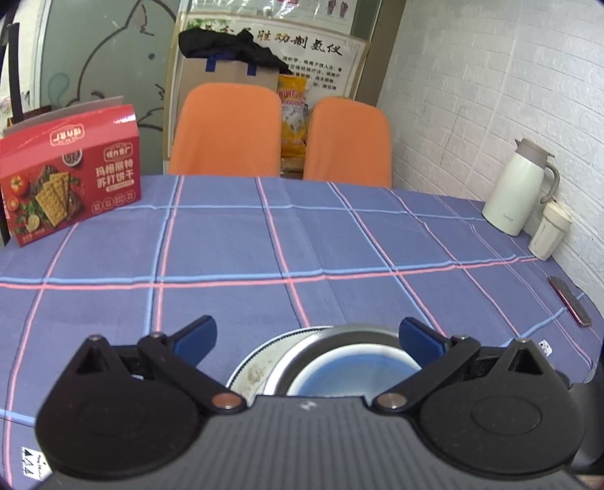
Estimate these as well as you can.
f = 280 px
The camera is separated from the white plate at pixel column 253, row 371 by 18.6 centimeters.
The checked tablecloth at pixel column 302, row 245 has a depth from the camera of 38.1 centimeters.
From the viewpoint of this photo, the steel bowl at pixel column 321, row 342 is 18.8 centimeters away.
The vector from the checked tablecloth at pixel column 302, row 245 to the steel bowl at pixel column 321, row 342 has a length of 20.7 centimeters.
From the lens, point column 432, row 117 is about 99.4 centimeters away.
The camera is separated from point column 544, row 295 by 42.1 centimeters.
A straight line from the white plate at pixel column 253, row 371 to point column 207, row 100 would be 86.8 centimeters long.
